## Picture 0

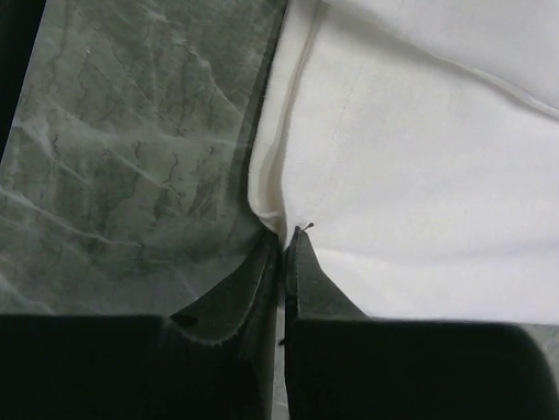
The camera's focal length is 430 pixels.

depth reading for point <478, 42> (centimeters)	13.5
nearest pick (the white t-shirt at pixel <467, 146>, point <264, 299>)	point <264, 299>
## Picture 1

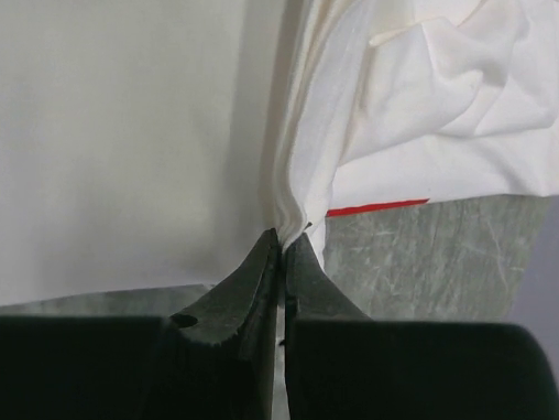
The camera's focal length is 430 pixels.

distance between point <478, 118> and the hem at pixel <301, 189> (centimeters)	15.0
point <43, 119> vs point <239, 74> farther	point <239, 74>
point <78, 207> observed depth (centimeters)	16.5
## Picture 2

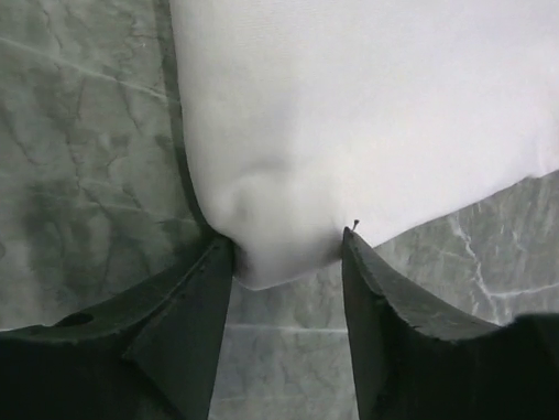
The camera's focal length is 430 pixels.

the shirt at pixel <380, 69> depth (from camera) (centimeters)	14.3
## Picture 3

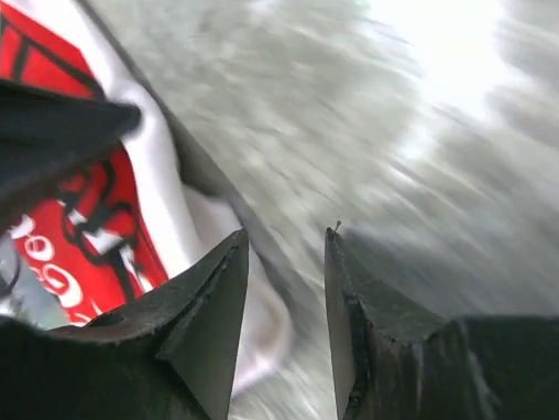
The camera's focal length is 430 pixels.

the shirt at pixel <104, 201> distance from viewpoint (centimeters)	22.8
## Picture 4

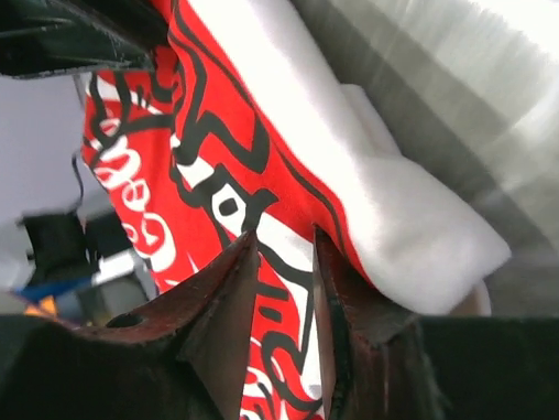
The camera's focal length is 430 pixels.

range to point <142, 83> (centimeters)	22.1
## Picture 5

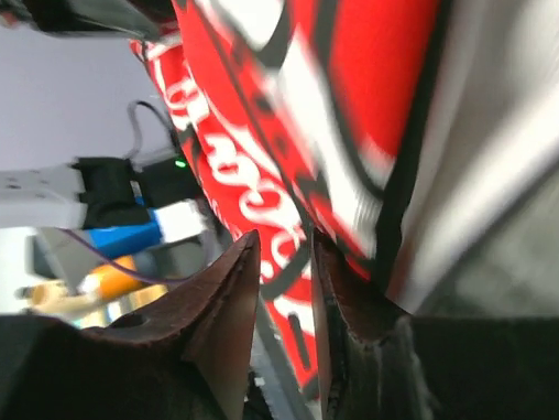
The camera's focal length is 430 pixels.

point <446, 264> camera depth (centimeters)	9.4
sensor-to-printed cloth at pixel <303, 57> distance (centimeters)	9.1
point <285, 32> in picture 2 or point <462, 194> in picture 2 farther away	point <462, 194> in picture 2
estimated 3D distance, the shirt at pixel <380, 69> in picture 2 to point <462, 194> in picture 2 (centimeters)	7.5
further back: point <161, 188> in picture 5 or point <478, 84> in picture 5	point <161, 188> in picture 5
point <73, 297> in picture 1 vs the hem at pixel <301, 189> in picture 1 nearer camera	hem at pixel <301, 189> in picture 1
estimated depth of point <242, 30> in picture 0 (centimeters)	11.9
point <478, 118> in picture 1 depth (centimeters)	24.0
